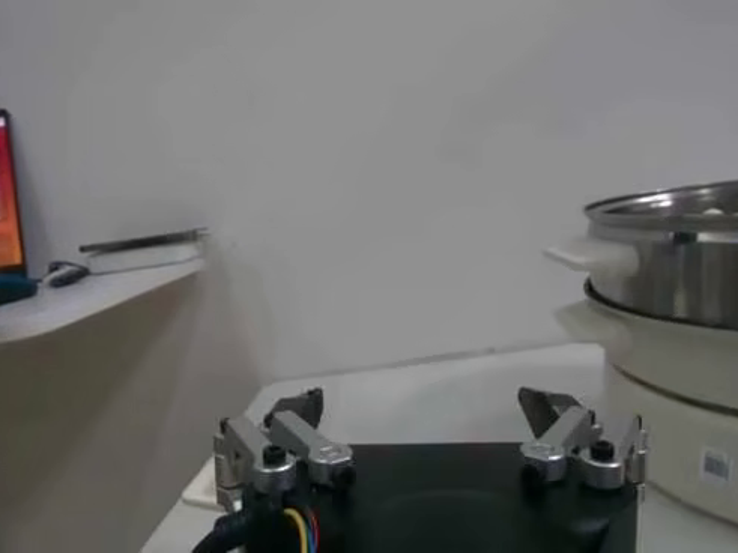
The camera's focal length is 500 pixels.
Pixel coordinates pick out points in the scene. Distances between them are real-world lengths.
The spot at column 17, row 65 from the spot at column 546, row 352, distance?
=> around 84.7 centimetres
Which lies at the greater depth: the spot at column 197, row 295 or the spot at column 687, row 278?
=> the spot at column 197, row 295
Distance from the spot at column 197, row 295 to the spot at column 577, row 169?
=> around 58.4 centimetres
